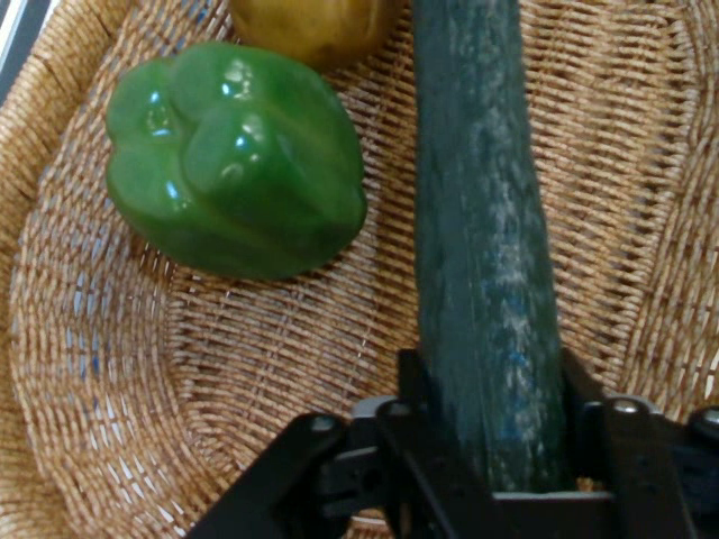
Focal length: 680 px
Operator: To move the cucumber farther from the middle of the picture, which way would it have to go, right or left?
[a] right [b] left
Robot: a
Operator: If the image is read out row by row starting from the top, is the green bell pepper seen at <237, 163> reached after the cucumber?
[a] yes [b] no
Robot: b
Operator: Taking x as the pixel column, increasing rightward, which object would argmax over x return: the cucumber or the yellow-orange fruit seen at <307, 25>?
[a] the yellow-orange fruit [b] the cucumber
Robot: b
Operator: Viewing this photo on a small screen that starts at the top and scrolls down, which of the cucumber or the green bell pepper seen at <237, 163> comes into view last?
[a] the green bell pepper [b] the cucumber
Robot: b
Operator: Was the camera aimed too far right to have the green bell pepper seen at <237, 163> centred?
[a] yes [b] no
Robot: a
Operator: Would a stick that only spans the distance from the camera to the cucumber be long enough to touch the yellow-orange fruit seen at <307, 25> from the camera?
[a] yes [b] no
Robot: b
